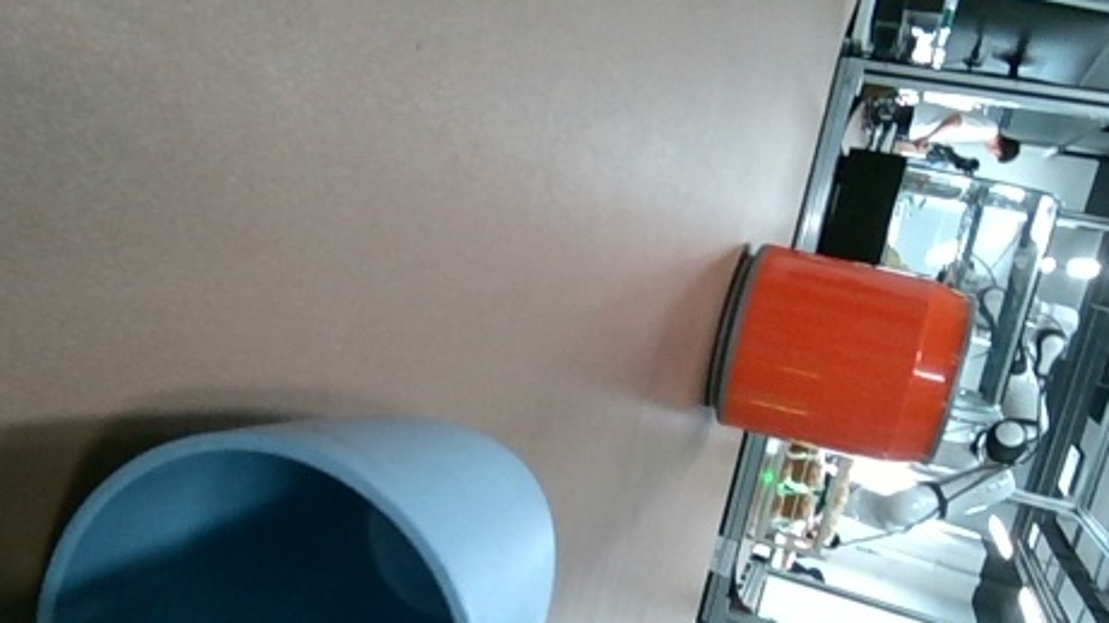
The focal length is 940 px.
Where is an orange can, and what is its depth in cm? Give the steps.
Location: (840, 354)
Endpoints: (818, 446), (859, 266)
Size in pixels = √((859 − 818)² + (446 − 266)²) = 185 px
True size ≈ 17.1 cm
Distance from the camera = focal length × true size ÷ size in pixels = 940 × 17.1 ÷ 185 = 86.9 cm
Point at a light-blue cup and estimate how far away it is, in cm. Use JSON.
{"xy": [381, 552], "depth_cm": 21.9}
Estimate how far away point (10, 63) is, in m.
0.124
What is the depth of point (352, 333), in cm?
22.7
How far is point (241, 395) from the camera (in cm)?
19.2
